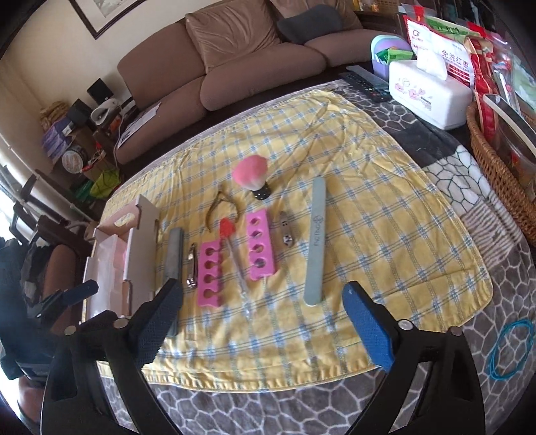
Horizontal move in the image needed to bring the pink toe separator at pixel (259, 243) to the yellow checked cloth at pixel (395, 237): right.
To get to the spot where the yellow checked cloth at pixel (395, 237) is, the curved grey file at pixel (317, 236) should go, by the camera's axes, 9.2 cm to the right, 0.1 cm down and 3.2 cm back.
